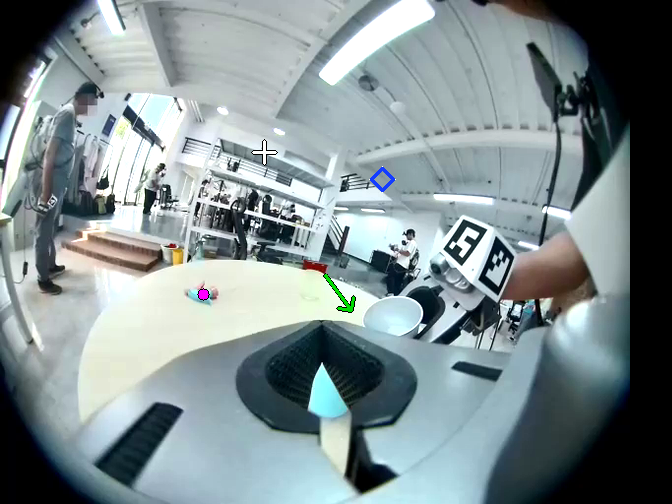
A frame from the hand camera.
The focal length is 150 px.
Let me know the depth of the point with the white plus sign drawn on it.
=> 1.72 m
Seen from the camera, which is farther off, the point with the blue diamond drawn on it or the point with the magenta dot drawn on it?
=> the point with the blue diamond drawn on it
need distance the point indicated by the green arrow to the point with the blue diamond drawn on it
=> 3.88 m
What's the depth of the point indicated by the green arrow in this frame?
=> 0.55 m
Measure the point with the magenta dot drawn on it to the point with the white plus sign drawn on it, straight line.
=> 2.06 m
